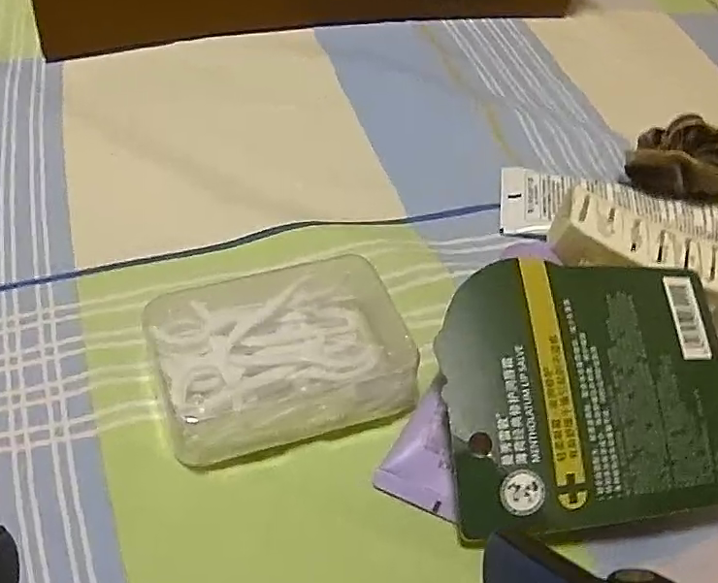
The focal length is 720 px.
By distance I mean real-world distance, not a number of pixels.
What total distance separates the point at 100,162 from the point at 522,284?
7.83 inches

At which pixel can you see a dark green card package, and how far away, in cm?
(594, 400), 22.8 cm

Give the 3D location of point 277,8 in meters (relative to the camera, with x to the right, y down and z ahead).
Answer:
(-0.043, -0.163, 0.392)

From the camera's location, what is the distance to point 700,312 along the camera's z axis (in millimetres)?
251

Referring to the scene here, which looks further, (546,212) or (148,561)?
(546,212)

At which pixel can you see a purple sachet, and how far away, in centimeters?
(414, 458), 23.7 centimeters

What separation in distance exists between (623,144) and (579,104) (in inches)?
1.45

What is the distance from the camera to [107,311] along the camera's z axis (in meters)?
0.267

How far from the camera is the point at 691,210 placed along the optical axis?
0.315m

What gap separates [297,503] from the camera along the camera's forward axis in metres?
0.228

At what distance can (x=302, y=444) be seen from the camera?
242 millimetres

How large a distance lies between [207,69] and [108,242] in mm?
132

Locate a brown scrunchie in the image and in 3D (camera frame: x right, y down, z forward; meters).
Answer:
(686, 157), at (0.149, -0.062, 0.301)

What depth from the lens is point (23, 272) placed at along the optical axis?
0.274 m

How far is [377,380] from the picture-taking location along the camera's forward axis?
0.238 metres

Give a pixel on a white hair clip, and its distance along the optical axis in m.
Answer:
(657,240), 0.271 m

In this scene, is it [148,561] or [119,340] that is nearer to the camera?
[148,561]

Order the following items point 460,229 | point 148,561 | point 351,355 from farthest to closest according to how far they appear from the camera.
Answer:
point 460,229, point 351,355, point 148,561

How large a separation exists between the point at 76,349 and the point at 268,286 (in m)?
0.076

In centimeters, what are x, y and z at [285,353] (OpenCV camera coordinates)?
(-2.4, 2.1, 24.0)

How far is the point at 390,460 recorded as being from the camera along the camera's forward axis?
0.778 ft
